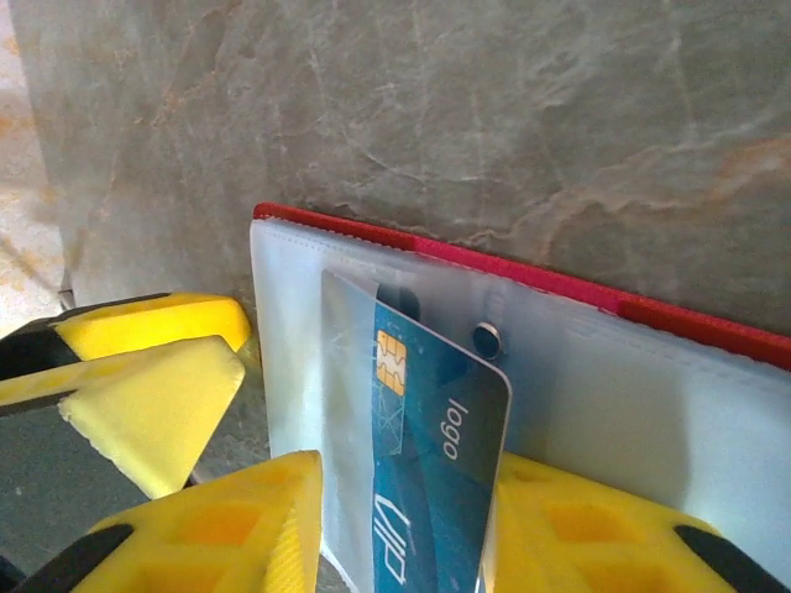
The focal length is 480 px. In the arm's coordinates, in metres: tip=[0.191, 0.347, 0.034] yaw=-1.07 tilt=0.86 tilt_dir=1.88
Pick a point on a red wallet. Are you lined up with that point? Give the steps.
Red wallet: pixel (703, 325)
Going straight down, the gripper lands at: (405, 472)
Error right in the image ≈ 0.040 m
Error up in the image ≈ 0.037 m
Image right, in the arm's axes = (cos(yaw), sin(yaw)) = (cos(-1.07), sin(-1.07)) = (0.480, -0.877)
Image up, in the arm's axes = (-sin(yaw), cos(yaw)) = (0.877, 0.480)
Move = error right × image right + error up × image up = 0.040 × (0.480, -0.877) + 0.037 × (0.877, 0.480) = (0.052, -0.017) m
Goal = tip + move = (0.191, 0.347) + (0.052, -0.017) = (0.243, 0.330) m
Distance to move = √(0.052² + (-0.017)²) = 0.055 m
Lined up (within 0.02 m)? 0.055 ≥ 0.02, so no
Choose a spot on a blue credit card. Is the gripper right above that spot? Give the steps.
Blue credit card: pixel (431, 482)
Going straight down, the gripper lands at: (405, 472)
Error right in the image ≈ 0.007 m
Error up in the image ≈ 0.002 m
Image right, in the arm's axes = (cos(yaw), sin(yaw)) = (cos(-1.07), sin(-1.07)) = (0.480, -0.877)
Image up, in the arm's axes = (-sin(yaw), cos(yaw)) = (0.877, 0.480)
Move = error right × image right + error up × image up = 0.007 × (0.480, -0.877) + 0.002 × (0.877, 0.480) = (0.005, -0.005) m
Goal = tip + move = (0.191, 0.347) + (0.005, -0.005) = (0.196, 0.342) m
Distance to move = √(0.005² + (-0.005)²) = 0.007 m
Lined up (within 0.02 m)? 0.007 < 0.02, so yes
